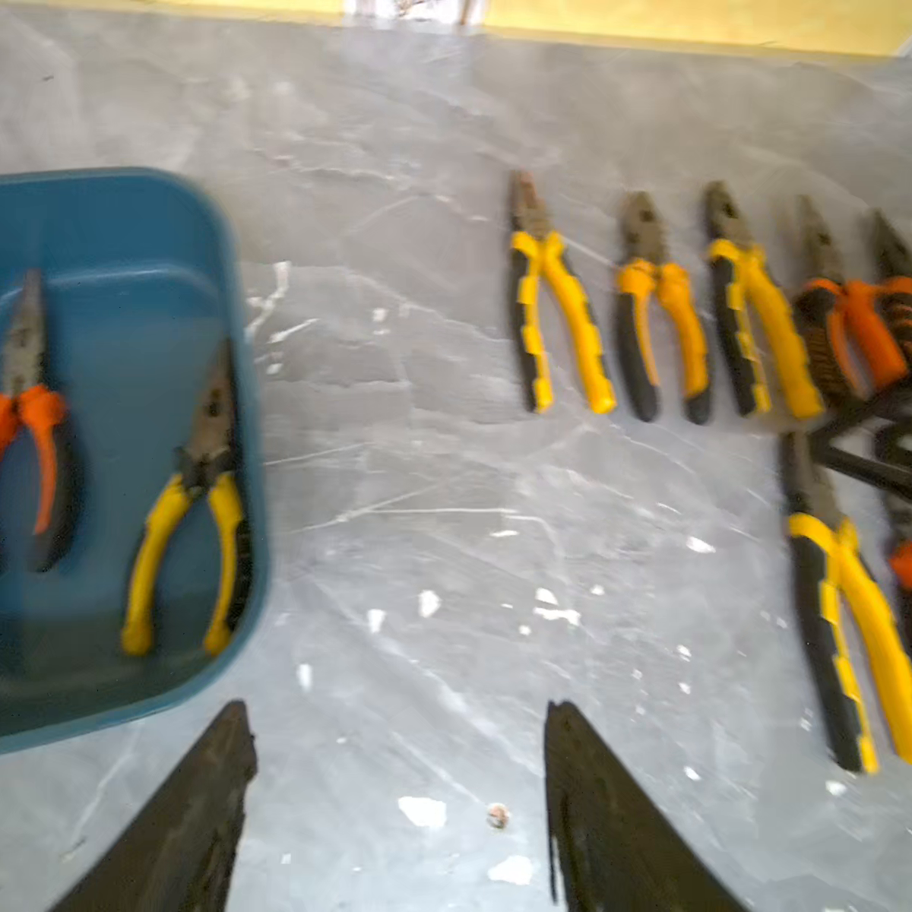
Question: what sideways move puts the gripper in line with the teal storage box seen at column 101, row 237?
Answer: left 162 mm

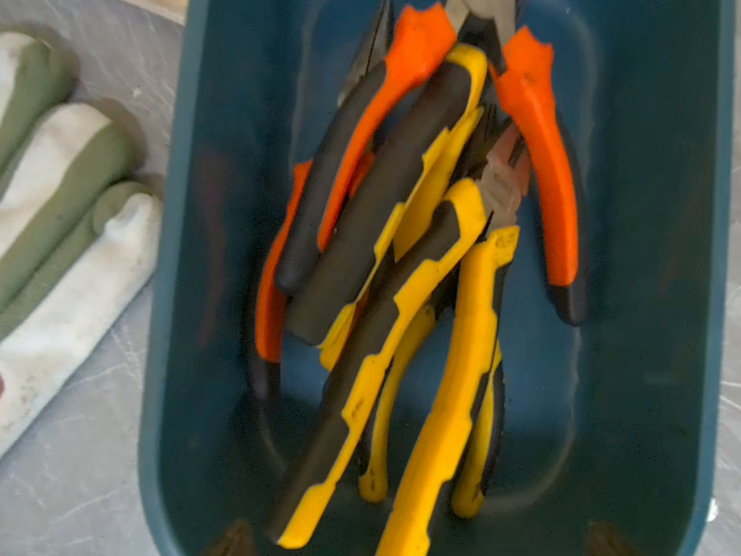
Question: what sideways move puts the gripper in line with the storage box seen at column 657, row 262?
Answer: right 85 mm

